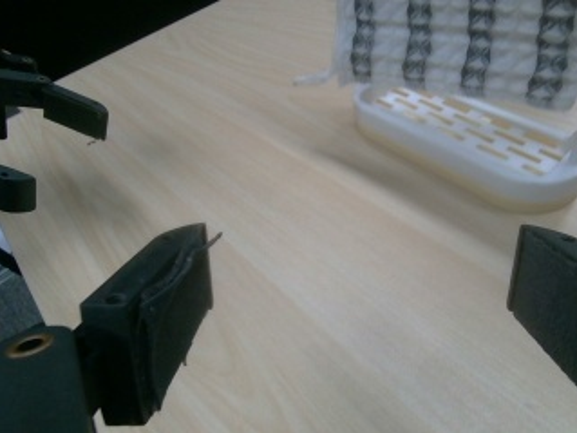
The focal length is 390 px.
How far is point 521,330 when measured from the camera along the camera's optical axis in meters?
0.173

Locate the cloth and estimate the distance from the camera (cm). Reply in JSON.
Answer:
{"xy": [474, 40], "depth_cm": 19.2}

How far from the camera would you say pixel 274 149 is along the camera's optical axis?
0.306 m

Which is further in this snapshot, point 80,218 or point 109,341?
point 80,218

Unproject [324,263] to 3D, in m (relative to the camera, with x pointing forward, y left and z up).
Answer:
(0.223, -0.021, -0.027)

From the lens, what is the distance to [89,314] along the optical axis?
0.212 ft

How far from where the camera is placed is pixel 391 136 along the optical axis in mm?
263

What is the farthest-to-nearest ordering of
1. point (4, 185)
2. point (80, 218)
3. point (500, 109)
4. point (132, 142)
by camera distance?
point (132, 142) → point (80, 218) → point (500, 109) → point (4, 185)

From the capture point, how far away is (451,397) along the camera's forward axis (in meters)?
0.161

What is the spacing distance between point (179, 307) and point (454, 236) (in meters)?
0.179

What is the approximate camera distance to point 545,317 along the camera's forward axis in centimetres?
8.1

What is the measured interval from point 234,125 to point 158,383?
0.954 feet

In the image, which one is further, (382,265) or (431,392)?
(382,265)

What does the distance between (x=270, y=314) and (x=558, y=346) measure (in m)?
0.150

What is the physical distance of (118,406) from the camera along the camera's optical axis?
0.068 m

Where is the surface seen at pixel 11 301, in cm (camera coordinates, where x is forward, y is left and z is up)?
(100.8, 66.6, -20.6)

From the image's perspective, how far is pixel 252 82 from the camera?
1.253ft

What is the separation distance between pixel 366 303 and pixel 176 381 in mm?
102
